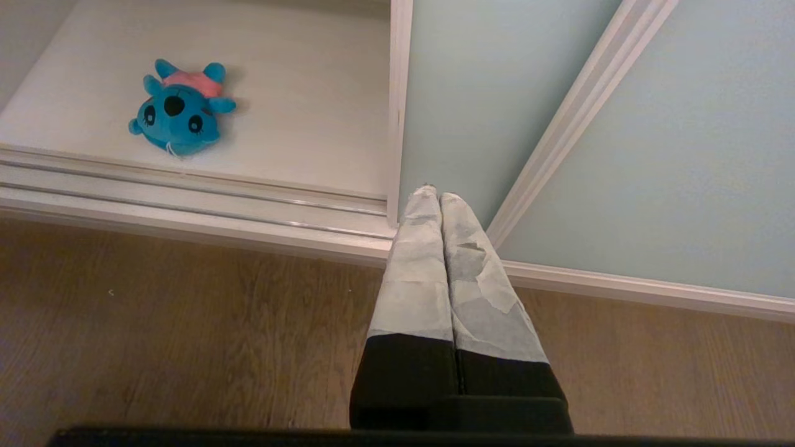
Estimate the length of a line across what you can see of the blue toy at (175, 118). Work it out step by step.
Real size: about 14.8 cm
Edge pixels: (160, 148), (200, 72)
Size in the image = sqrt((200 - 160)^2 + (148 - 72)^2) = 86 px
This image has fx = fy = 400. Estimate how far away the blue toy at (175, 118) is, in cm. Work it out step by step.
Distance from the camera = focal length * real size / size in the image = 400 * 14.8 / 86 = 68.8 cm
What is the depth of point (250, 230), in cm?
65.1
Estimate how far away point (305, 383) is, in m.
0.626
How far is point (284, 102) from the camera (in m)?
0.736
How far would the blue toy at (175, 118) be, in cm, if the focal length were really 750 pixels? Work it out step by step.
Distance from the camera = focal length * real size / size in the image = 750 * 14.8 / 86 = 129.1 cm
